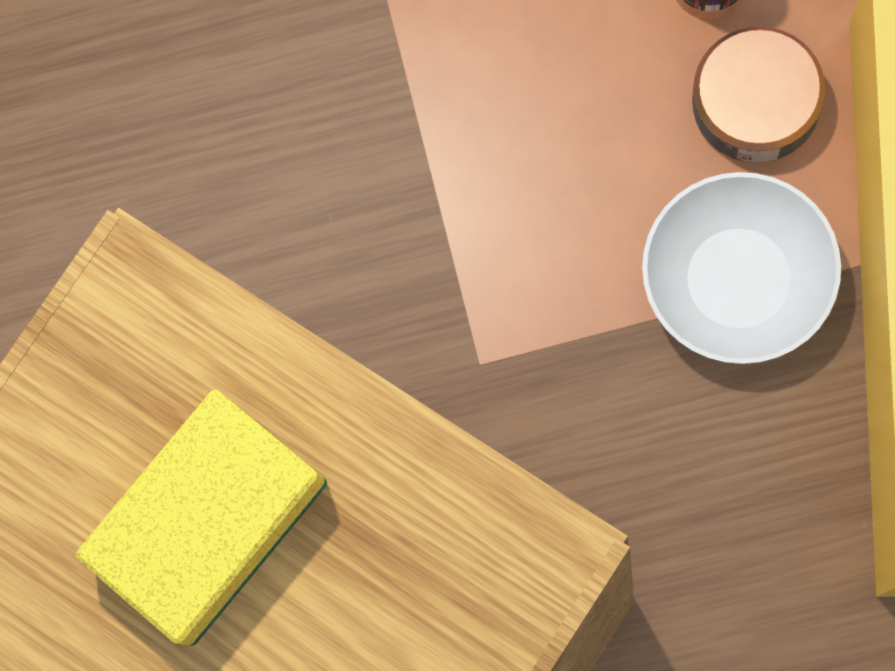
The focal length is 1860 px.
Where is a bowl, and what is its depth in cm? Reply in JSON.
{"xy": [741, 267], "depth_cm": 122.0}
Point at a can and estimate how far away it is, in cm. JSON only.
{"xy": [758, 94], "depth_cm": 121.0}
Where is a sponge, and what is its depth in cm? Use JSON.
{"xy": [201, 519], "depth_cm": 79.1}
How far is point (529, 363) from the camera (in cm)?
122.7
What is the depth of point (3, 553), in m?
0.826
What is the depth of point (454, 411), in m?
1.225
